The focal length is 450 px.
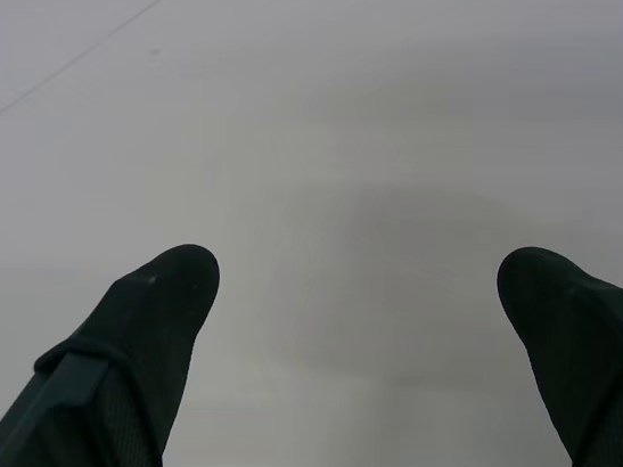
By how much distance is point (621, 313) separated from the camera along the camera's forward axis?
2.59 inches

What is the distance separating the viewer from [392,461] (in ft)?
0.295

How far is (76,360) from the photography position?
0.062 m

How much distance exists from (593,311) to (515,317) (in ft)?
0.090

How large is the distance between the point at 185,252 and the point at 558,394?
7.7 centimetres

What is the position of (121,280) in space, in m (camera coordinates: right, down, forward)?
(-0.033, 0.008, 0.078)

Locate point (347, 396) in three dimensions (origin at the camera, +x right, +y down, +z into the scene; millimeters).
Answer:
(9, 40, 108)

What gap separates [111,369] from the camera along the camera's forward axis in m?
0.061

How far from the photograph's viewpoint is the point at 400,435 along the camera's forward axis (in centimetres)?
9.4

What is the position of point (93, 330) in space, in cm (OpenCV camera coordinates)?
(-3.1, 1.4, 6.5)

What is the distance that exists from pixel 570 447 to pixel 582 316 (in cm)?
2.3

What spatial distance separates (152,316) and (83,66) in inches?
10.70

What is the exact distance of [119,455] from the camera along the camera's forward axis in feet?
0.204

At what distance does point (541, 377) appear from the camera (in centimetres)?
8.4

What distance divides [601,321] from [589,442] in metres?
0.020

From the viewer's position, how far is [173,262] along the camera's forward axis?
0.287 ft

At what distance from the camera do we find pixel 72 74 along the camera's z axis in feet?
0.939
